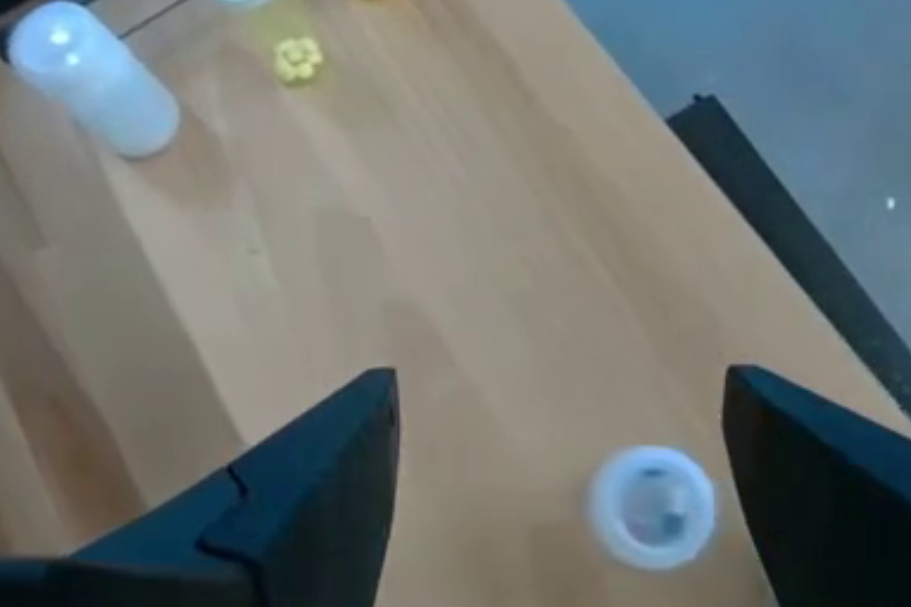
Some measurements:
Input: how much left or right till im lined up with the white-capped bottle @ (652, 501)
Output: Right by 30 mm.
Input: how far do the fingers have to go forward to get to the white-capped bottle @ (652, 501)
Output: 73 mm.
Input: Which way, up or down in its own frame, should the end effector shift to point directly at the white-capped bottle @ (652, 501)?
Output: Down.
